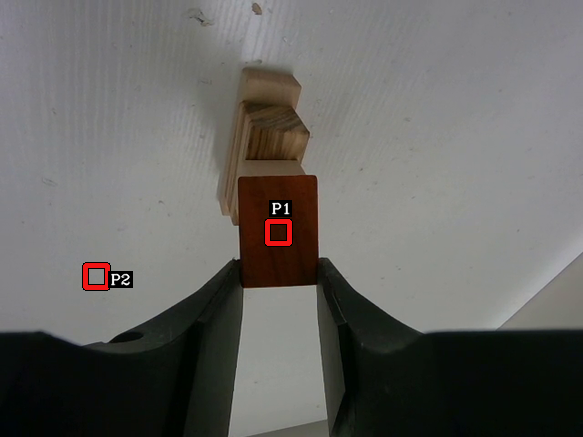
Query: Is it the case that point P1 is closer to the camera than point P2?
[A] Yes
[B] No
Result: [A] Yes
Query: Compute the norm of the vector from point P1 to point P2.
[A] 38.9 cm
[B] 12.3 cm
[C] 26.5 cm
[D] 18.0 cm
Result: [D] 18.0 cm
